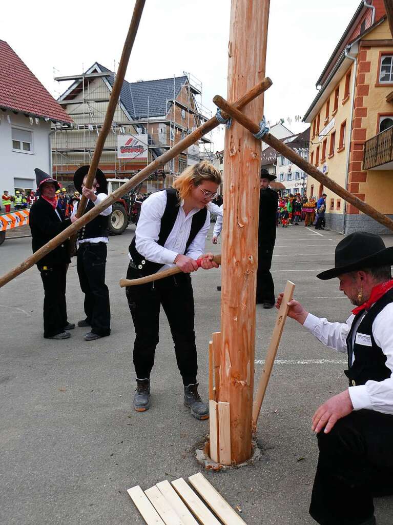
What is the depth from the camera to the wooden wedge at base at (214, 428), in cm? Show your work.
Edges: (213, 400), (214, 462)
Real size across the line of sight ≈ 37.0 cm
Apparent size = √((214 − 213)² + (462 − 400)²) = 62 px
Focal length ≈ 380 px
Depth = focal length × real size ÷ apparent size = 380 × 37.0 ÷ 62 = 226.8 cm
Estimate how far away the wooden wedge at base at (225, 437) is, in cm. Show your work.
Edges: (223, 402), (225, 465)
Real size across the line of sight ≈ 37.3 cm
Apparent size = √((225 − 223)² + (465 − 402)²) = 63 px
Depth = focal length × real size ÷ apparent size = 380 × 37.3 ÷ 63 = 225.0 cm
